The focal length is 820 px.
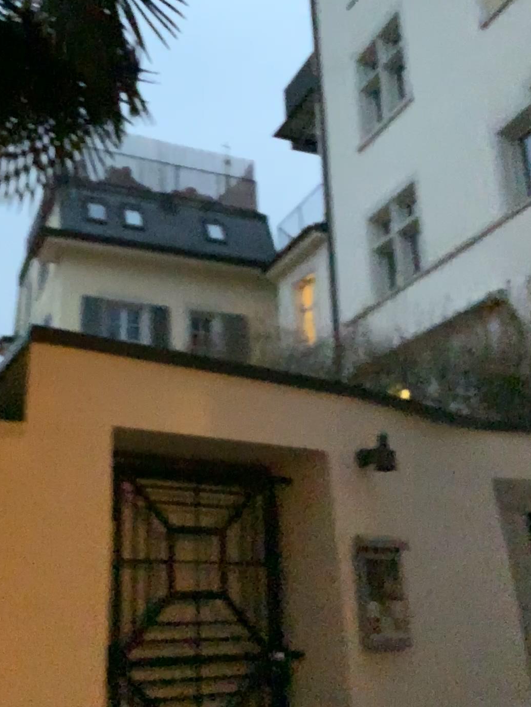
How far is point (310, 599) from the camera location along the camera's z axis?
15.3ft

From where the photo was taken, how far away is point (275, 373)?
4694 millimetres

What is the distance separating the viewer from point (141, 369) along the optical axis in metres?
4.08

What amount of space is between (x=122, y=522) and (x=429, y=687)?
1.90 meters

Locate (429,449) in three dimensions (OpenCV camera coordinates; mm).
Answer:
(977, 576, 4984)

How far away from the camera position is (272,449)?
459 cm

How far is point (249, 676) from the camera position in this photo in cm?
450

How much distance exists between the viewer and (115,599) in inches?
162

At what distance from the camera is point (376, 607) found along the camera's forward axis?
14.9 feet

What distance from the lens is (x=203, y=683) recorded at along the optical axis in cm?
430

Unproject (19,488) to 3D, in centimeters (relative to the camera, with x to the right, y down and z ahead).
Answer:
(-106, 58, 352)

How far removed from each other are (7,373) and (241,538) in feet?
5.61

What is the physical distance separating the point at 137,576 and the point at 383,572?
135cm

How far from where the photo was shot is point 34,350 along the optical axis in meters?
3.81

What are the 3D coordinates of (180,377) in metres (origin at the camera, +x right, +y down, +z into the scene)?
(-0.44, 0.12, 4.20)
